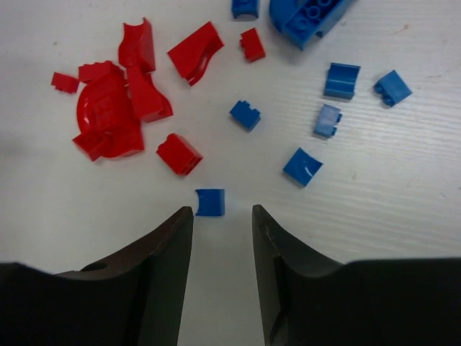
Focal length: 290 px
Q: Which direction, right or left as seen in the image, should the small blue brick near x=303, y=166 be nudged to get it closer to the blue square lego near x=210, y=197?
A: Left
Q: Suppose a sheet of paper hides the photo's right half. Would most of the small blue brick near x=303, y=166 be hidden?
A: Yes
